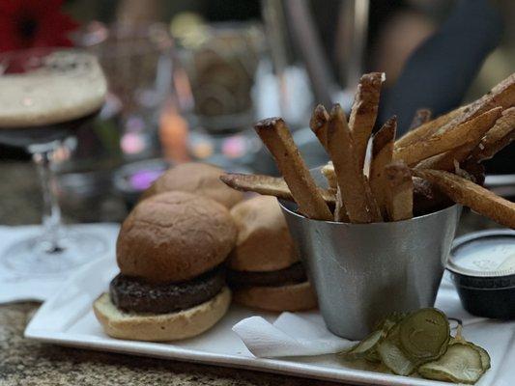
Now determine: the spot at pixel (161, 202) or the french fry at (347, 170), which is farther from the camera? spot at pixel (161, 202)
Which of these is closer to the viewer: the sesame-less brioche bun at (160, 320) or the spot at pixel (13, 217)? sesame-less brioche bun at (160, 320)
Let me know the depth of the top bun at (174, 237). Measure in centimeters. 74.4
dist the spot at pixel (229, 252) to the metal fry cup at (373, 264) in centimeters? 10.3
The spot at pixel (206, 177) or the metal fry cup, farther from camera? spot at pixel (206, 177)
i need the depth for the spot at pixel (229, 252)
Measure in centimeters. 75.7
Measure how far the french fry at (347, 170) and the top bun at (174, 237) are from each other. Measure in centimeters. 13.1
